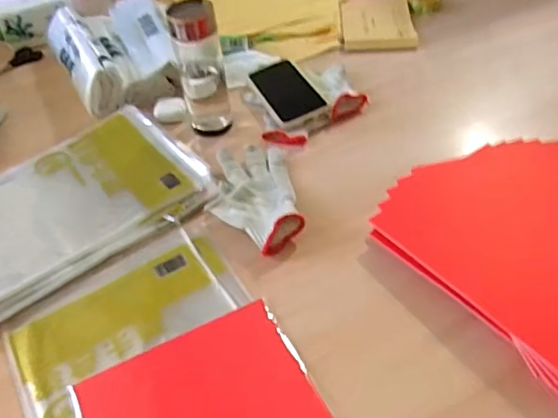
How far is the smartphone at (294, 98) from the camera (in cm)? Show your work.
Edges: (271, 64), (306, 121)
Physical span parallel to the image plane ≈ 10.7 cm
Span in the image = √((306 − 271)² + (121 − 64)²) = 67 px
Focal length ≈ 530 px
Depth = focal length × physical span / span in the image = 530 × 10.7 / 67 = 84.6 cm
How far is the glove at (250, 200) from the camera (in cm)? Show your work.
Edges: (262, 148), (263, 255)
Physical span parallel to the image plane ≈ 13.7 cm
Span in the image = √((263 − 262)² + (255 − 148)²) = 107 px
Depth = focal length × physical span / span in the image = 530 × 13.7 / 107 = 67.9 cm
